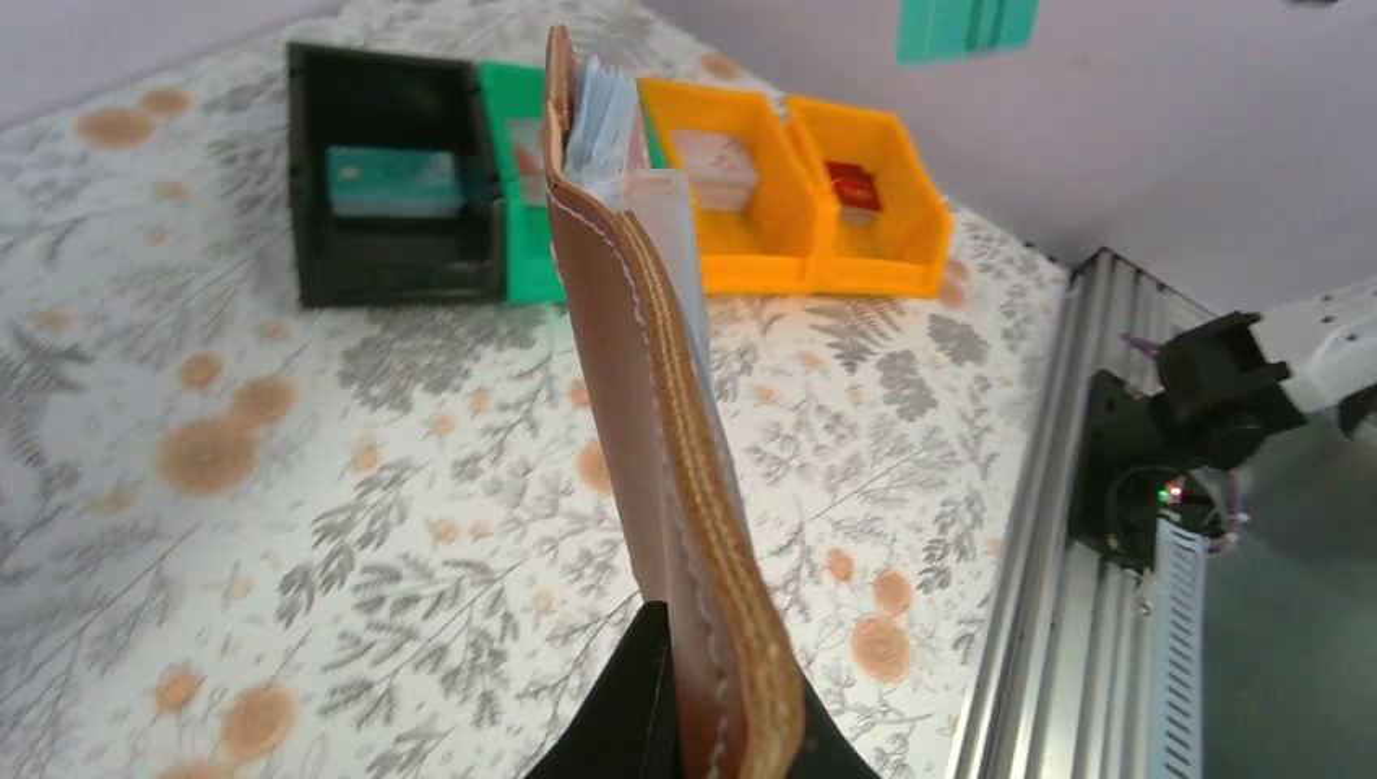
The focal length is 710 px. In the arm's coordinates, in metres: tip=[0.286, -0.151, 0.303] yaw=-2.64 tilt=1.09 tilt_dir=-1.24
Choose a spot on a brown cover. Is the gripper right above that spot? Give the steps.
Brown cover: at (738, 677)
Spot straight below the gripper: (704, 641)
Gap right in the image ≈ -0.004 m
Gap up in the image ≈ -0.010 m
Image right, in the arm's axes = (cos(yaw), sin(yaw)) = (cos(-2.64), sin(-2.64)) = (-0.877, -0.481)
Image up, in the arm's axes = (-sin(yaw), cos(yaw)) = (0.481, -0.877)
Move = gap right × image right + gap up × image up = -0.004 × (-0.877, -0.481) + (-0.010) × (0.481, -0.877) = (-0.001, 0.011) m
Goal = tip + move = (0.286, -0.151) + (-0.001, 0.011) = (0.285, -0.140) m
Length of the move = √((-0.001)² + 0.011²) = 0.011 m
Lined up (within 0.02 m)? 0.011 < 0.02, so yes
